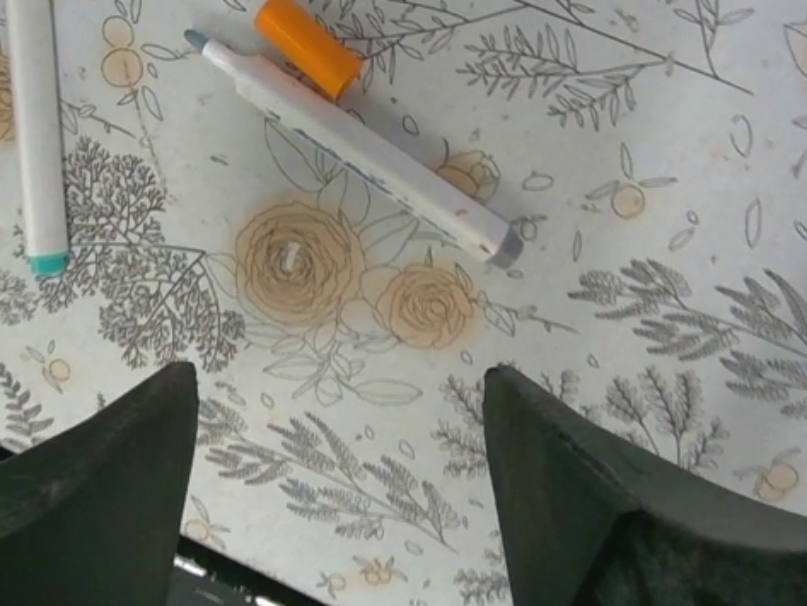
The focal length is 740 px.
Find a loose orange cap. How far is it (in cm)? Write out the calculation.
Position in the image: (309, 45)
Endpoints: (262, 7), (351, 84)
Size in pixels = √((351 − 262)² + (84 − 7)²) = 118 px
Actual size ≈ 3.2 cm
Depth = focal length × actual size ÷ size in pixels = 740 × 3.2 ÷ 118 = 20.1 cm
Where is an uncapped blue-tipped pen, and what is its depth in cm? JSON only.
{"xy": [362, 156], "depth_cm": 20.5}
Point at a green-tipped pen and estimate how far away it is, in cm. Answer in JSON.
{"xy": [34, 79], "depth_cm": 21.4}
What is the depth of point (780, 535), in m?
0.066
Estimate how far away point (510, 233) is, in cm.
20.9
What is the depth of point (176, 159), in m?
0.223
